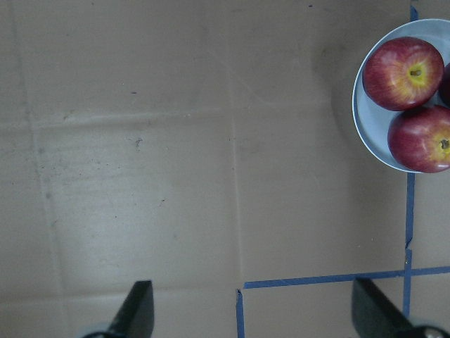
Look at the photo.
Compute the depth of the apple at (402, 73) in camera coordinates. Round it. Don't use digits. thirty-four centimetres
Would you say the plate at (373, 119) is less than 60 centimetres from the gripper's fingertips? yep
For the hand to aim right at the apple at (402, 73), up or down according to its camera? up
Measure the sideways offset of the apple at (402, 73) from the jaws. Round it. Don't use digits. seventeen centimetres right
